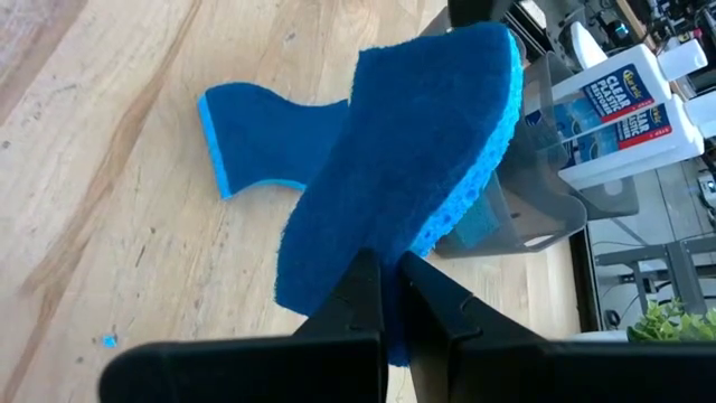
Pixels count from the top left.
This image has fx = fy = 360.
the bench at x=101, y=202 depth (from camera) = 17.0 cm
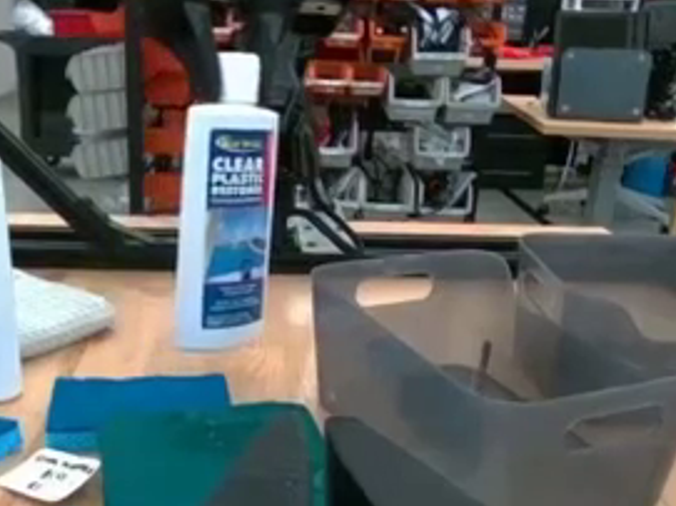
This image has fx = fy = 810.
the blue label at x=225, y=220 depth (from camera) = 49.2 cm
